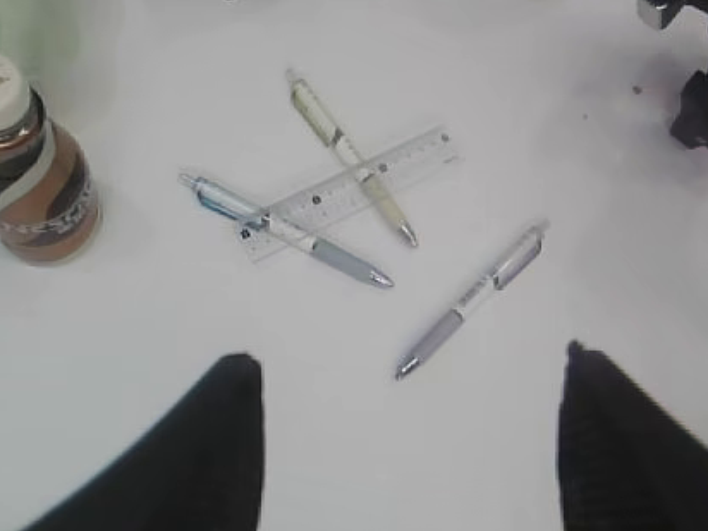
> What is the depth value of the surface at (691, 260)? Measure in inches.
roughly 22.4 inches
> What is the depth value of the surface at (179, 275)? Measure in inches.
roughly 20.3 inches
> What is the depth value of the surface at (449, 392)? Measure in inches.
roughly 20.4 inches
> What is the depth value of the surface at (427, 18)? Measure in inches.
roughly 23.7 inches
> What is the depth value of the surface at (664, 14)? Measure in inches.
roughly 19.1 inches
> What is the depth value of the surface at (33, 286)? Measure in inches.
roughly 19.8 inches
